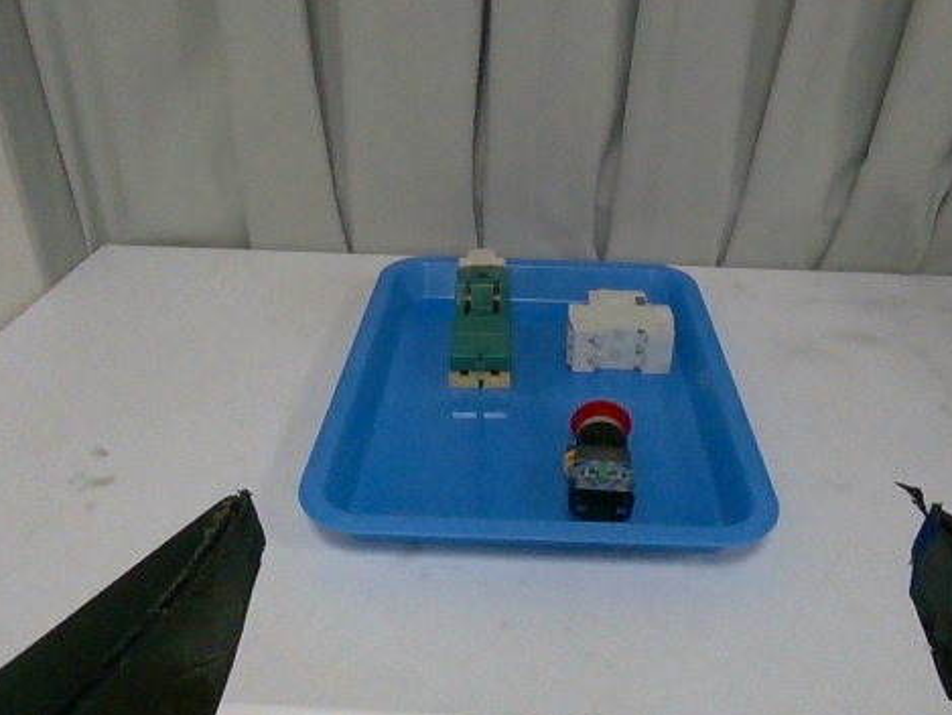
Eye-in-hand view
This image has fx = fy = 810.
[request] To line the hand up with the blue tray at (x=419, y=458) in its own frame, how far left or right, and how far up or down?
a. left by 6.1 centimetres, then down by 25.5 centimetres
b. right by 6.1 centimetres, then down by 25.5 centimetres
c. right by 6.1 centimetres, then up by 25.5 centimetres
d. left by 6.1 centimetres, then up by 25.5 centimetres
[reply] a.
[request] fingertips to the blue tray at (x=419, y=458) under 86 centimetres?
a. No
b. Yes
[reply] b.
